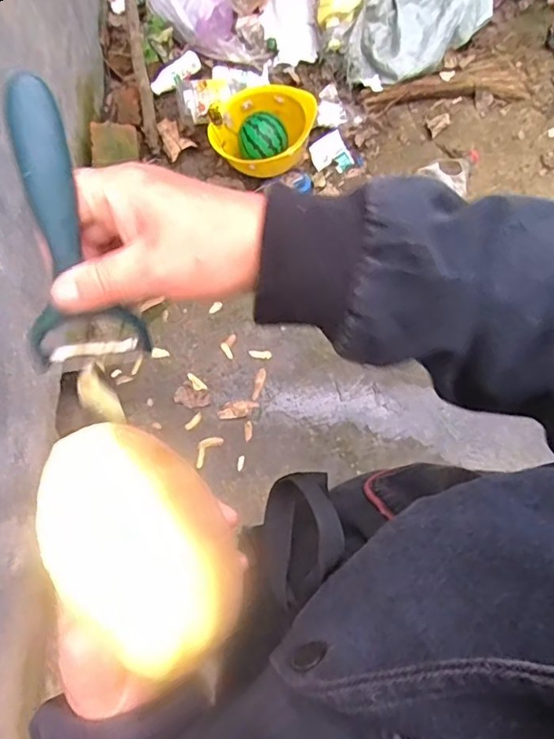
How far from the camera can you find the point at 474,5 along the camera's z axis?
4.581 ft

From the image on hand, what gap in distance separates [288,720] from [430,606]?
0.224 feet

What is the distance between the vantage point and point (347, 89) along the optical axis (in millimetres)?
1448

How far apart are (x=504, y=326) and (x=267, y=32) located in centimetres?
154.1

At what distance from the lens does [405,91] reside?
144.2 centimetres

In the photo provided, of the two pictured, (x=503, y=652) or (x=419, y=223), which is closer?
(x=503, y=652)

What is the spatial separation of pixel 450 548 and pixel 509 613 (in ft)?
0.108

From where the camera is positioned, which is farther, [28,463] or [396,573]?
[28,463]

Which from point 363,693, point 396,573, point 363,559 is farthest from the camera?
point 363,559

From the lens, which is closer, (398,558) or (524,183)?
(398,558)

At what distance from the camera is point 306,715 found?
20.1cm

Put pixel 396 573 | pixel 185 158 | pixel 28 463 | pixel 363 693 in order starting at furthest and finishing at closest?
pixel 185 158
pixel 28 463
pixel 396 573
pixel 363 693

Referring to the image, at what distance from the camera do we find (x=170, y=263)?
0.247 metres

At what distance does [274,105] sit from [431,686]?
1.395 m

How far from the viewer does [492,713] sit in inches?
6.40

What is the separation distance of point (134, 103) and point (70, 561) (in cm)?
144.6

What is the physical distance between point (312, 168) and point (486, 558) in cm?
135.8

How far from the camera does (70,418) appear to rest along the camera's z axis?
1368 millimetres

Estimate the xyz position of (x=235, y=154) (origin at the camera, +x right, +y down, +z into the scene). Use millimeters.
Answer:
(-101, -522, 1340)

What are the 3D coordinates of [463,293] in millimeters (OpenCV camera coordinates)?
(84, -34, 244)

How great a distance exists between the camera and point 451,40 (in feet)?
4.663

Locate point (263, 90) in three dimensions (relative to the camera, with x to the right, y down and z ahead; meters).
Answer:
(-0.032, -0.675, 1.334)

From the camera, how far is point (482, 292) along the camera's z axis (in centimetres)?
24.7
